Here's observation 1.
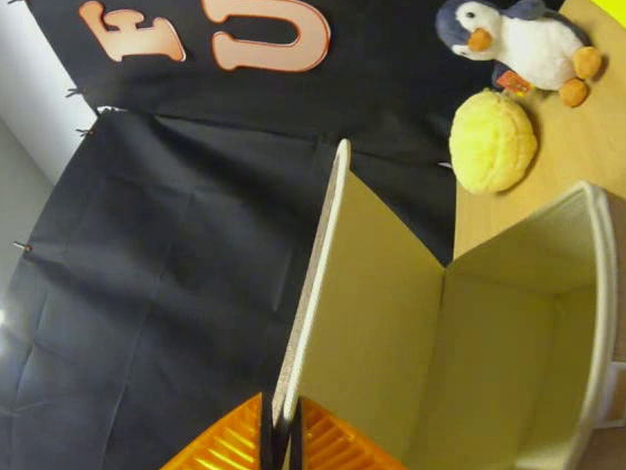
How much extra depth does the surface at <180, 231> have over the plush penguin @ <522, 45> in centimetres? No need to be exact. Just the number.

68

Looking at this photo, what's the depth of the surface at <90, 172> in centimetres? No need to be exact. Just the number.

111

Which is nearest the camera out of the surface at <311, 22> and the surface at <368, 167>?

surface at <311, 22>

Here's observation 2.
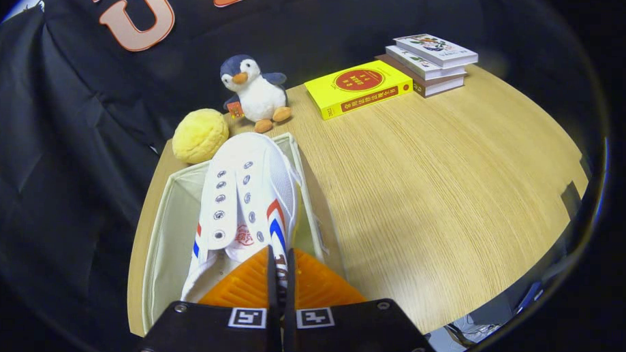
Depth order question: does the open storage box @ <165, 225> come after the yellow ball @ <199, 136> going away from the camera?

no

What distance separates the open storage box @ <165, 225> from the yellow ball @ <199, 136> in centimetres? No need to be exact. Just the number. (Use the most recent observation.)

32

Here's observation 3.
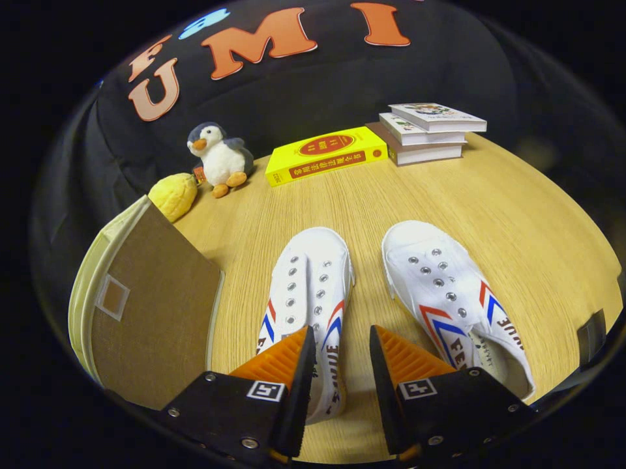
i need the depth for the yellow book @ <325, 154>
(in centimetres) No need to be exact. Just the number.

42

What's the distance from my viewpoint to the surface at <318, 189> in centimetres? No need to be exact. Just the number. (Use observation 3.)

40

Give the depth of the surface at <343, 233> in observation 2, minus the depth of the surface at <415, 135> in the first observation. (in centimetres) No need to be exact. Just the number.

-67

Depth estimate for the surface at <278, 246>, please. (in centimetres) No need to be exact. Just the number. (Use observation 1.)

103

